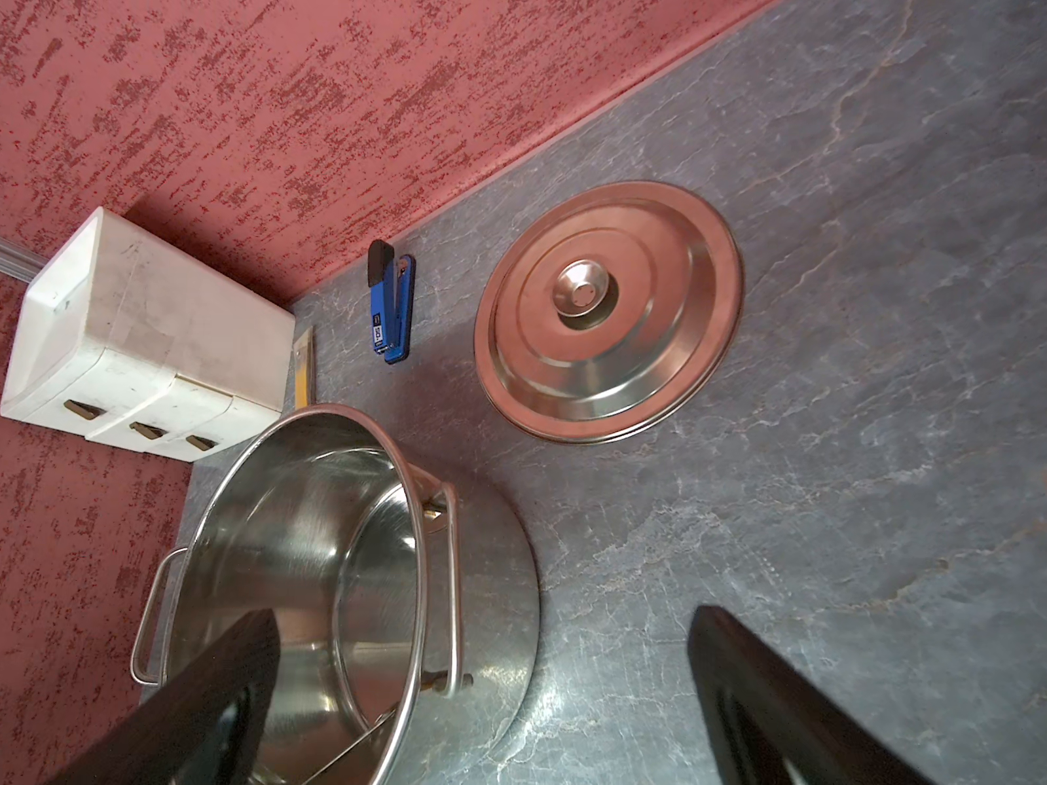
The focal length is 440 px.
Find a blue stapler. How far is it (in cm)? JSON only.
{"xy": [390, 275], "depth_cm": 57.5}
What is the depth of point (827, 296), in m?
0.328
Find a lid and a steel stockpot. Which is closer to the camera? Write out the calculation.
Lid: at (613, 292), depth: about 40.5 cm
Steel stockpot: at (382, 551), depth: about 46.9 cm
Comparison: 40.5 < 46.9
Closer: lid
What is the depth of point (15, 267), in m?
0.673
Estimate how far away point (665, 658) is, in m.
0.308
